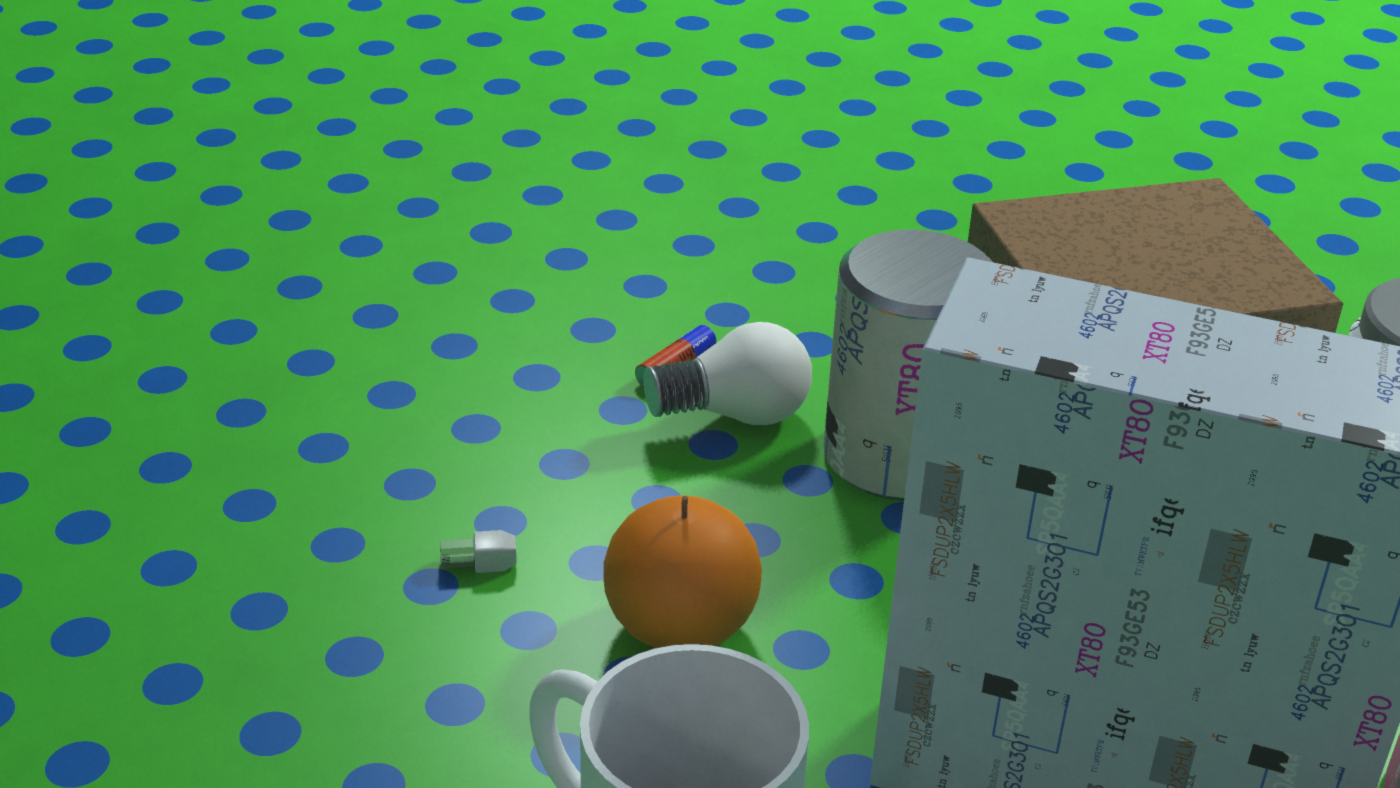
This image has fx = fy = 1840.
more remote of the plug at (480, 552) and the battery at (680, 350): battery
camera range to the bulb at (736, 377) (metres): 0.89
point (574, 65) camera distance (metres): 1.25
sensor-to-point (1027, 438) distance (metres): 0.61
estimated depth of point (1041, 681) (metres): 0.67
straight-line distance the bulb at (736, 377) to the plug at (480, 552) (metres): 0.16
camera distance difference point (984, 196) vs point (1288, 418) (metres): 0.54
